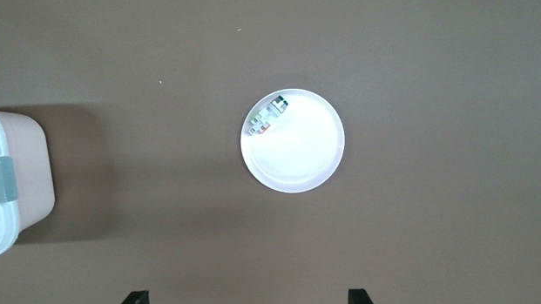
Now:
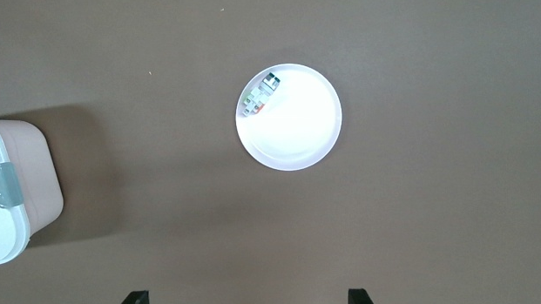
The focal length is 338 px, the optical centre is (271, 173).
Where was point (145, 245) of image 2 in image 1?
[133, 252]
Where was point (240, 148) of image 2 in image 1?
[242, 166]
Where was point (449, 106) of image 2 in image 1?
[446, 146]
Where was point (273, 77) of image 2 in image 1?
[282, 100]
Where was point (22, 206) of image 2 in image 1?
[15, 202]
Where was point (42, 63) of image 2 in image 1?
[52, 59]
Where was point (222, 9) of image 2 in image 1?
[239, 29]
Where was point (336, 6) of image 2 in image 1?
[349, 40]
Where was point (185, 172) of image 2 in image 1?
[184, 183]
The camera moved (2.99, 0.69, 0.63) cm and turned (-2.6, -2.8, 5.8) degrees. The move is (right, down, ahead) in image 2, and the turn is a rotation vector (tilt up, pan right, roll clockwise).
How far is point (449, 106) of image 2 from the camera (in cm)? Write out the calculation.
In image 1: (446, 146)
Lens distortion: small
With the camera's turn undone = (446, 146) rotated by (2.6, 2.8, -5.8) degrees = (464, 111)
Parallax in x = 464 - 449 = 15 px
Pixels from centre = 464 - 271 = 193 px
Depth = (focal length × move right - pixels from centre × move ahead) / parallax = (338 × 2.99 - 193 × 0.63) / 15 = (1010.62 - 121.59) / 15 = 889.03 / 15 = 59.3 cm
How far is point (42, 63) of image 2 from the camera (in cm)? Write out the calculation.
In image 1: (52, 59)
Lens distortion: small
With the camera's turn undone = (52, 59) rotated by (2.6, 2.8, -5.8) degrees = (61, 67)
Parallax in x = 61 - 42 = 19 px
Pixels from centre = 61 - 271 = -210 px
Depth = (focal length × move right - pixels from centre × move ahead) / parallax = (338 × 2.99 - (-210) × 0.63) / 19 = (1010.62 - (-132.3)) / 19 = 1142.92 / 19 = 60.2 cm
